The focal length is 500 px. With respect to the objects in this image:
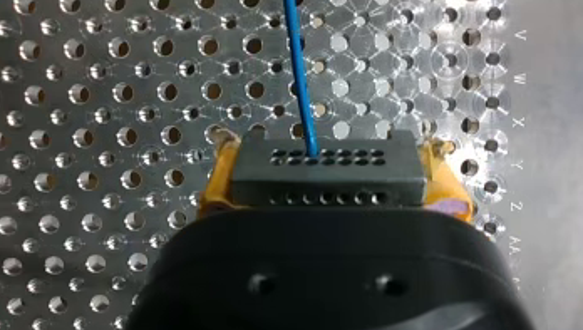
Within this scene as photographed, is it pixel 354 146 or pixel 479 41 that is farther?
pixel 479 41

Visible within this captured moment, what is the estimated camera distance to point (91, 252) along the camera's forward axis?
0.800ft

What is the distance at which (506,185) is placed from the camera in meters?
0.24

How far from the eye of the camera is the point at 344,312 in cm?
6.5

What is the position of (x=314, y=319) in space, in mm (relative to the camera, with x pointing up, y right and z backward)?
(-20, 3, -64)

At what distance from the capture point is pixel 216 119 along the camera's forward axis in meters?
0.24

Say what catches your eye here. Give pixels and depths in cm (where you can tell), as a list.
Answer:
- black connector [327, 176]: 10.5 cm
- perforated table [84, 103]: 23.7 cm
- blue cable [297, 59]

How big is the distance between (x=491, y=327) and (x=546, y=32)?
0.21 m

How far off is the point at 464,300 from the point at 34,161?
225 mm

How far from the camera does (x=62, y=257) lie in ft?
0.80

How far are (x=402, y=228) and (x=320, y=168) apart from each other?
31 millimetres

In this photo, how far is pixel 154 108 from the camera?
236 mm

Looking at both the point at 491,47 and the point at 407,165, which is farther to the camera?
the point at 491,47

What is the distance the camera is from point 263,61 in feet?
0.77

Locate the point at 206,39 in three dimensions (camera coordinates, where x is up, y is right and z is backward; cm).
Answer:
(5.7, -3.8, -23.3)

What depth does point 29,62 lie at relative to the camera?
0.23m

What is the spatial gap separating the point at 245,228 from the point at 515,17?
0.658ft

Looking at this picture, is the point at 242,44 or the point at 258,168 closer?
the point at 258,168
